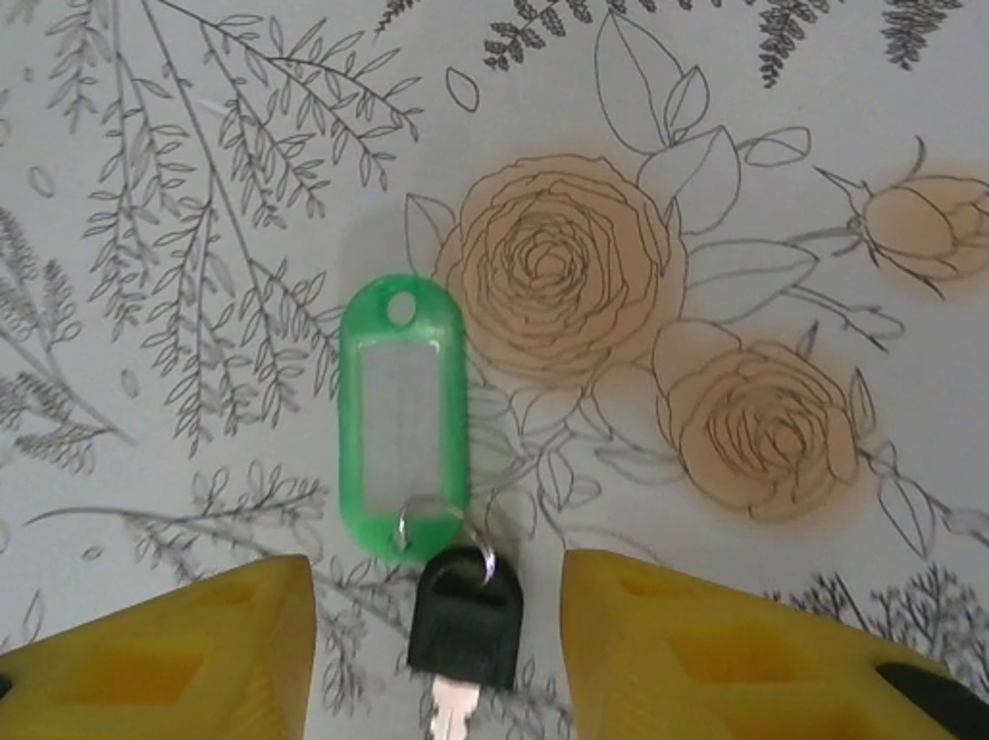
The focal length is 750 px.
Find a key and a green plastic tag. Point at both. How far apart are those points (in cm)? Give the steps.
Key: at (468, 617), depth ≈ 12.0 cm
Green plastic tag: at (401, 414), depth ≈ 13.0 cm
Gap in the image plane ≈ 3.3 cm
Depth gap = 13.0 - 12.0 = 1.0 cm
Straight-line distance = sqrt(gap in the image plane^2 + depth gap^2) = sqrt(3.3^2 + 1.0^2) = 3.4 cm
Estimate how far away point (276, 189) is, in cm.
14.1
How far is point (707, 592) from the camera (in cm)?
7.6
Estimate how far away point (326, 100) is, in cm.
14.0
